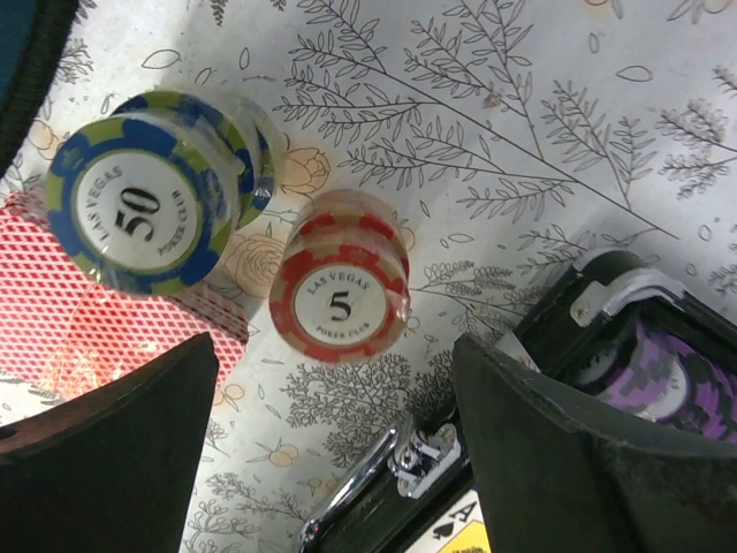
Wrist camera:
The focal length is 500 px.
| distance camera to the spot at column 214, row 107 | 5in. |
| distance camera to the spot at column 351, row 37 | 6in. |
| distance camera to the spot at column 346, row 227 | 6in. |
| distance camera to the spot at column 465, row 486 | 7in. |
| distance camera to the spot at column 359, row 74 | 6in. |
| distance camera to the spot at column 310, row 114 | 6in. |
